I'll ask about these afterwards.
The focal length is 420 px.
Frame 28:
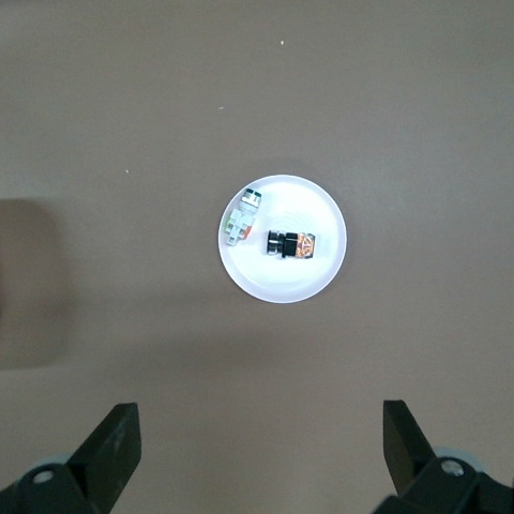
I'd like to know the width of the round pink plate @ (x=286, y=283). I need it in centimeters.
18.7 cm wide.
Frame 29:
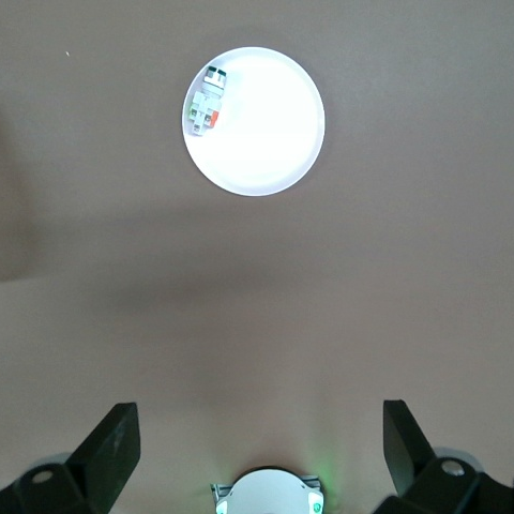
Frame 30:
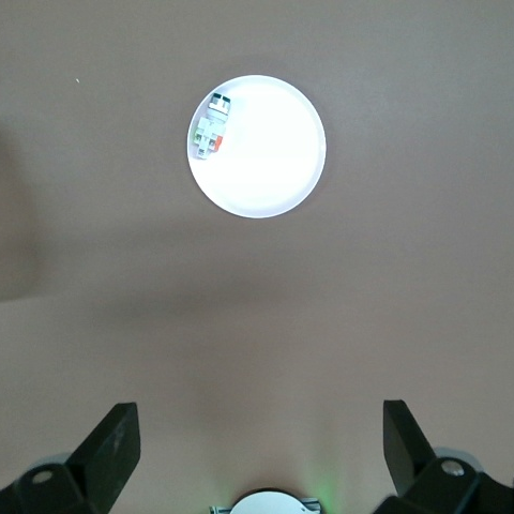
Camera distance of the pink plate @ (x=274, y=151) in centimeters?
The pink plate @ (x=274, y=151) sits about 56.6 cm away.
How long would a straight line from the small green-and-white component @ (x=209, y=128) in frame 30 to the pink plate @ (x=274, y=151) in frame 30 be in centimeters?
Straight line: 9.3 cm.
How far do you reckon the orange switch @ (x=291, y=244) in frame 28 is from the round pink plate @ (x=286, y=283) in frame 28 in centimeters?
6.4 cm or so.
